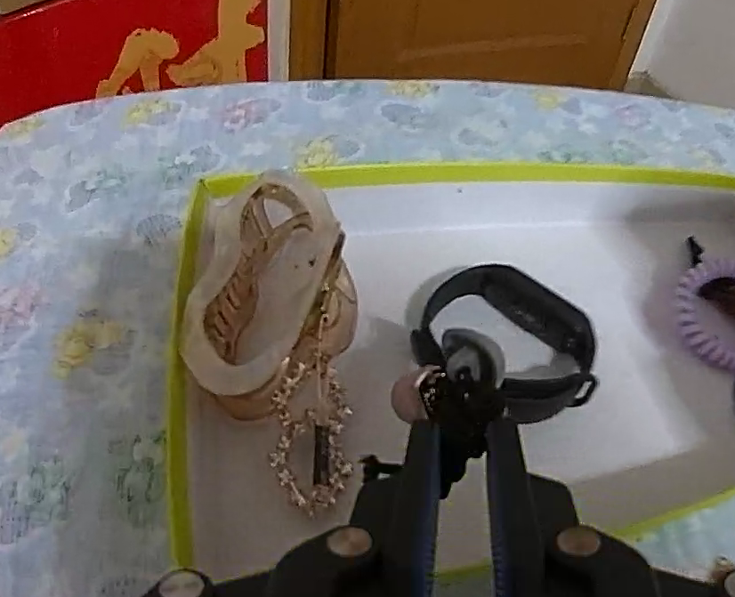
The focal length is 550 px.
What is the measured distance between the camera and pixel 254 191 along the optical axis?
19.1 cm

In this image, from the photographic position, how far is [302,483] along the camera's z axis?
0.155m

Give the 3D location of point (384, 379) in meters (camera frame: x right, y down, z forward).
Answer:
(0.006, 0.028, 0.191)

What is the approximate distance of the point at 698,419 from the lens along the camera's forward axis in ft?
0.593

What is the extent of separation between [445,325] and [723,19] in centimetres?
132.7

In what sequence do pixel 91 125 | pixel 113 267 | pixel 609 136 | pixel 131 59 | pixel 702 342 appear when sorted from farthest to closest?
1. pixel 131 59
2. pixel 609 136
3. pixel 91 125
4. pixel 113 267
5. pixel 702 342

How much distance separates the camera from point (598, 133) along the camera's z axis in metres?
0.304

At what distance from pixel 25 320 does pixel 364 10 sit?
0.818 metres

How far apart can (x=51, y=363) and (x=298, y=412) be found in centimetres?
10.6

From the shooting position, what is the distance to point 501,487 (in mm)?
92

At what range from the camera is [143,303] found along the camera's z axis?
207 mm

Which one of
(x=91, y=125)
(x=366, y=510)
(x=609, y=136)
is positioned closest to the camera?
(x=366, y=510)

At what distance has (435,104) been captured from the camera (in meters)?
0.307

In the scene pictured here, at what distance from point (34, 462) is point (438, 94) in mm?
286

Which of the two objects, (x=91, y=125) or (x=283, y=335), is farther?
(x=91, y=125)

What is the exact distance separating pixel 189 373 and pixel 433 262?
11.1 cm

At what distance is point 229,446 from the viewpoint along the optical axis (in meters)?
0.168

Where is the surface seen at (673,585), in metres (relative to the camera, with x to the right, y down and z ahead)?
(0.044, 0.044, 0.065)

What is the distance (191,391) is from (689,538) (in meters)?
0.173

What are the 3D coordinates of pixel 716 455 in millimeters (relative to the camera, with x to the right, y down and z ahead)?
(130, 61, 171)

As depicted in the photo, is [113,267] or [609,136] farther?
[609,136]

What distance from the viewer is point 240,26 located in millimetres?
644

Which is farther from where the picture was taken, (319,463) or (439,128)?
(439,128)
